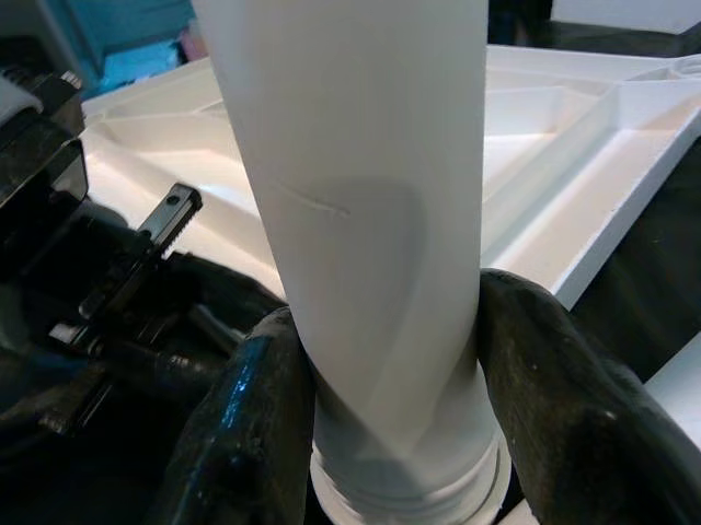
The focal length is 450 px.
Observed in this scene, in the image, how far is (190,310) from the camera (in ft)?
0.50

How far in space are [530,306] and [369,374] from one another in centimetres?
2.9

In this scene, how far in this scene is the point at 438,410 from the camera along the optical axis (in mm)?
83

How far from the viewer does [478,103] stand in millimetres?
65

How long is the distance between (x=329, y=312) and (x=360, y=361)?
0.035 feet

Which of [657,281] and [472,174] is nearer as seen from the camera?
[472,174]

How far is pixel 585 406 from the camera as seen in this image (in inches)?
2.23

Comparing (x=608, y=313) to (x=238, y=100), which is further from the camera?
(x=608, y=313)

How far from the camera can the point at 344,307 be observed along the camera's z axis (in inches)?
2.73

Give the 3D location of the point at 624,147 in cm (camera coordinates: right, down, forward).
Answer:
(16.8, -6.9, 27.3)

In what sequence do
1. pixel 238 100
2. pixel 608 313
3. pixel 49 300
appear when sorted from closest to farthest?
pixel 238 100
pixel 49 300
pixel 608 313

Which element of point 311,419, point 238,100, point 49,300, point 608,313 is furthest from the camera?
point 608,313

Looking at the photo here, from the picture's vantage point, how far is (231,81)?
6.0 centimetres

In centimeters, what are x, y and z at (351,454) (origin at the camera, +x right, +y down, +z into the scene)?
(0.0, 4.0, 9.0)

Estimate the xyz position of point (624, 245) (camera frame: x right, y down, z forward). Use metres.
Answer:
(0.134, -0.007, 0.218)

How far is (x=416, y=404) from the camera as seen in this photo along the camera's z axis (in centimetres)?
8.0

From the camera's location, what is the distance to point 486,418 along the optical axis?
90mm

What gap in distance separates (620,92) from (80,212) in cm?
31.2

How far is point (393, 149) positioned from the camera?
0.06m

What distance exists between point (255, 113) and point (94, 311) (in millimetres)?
112

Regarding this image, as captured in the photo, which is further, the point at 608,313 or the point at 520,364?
the point at 608,313
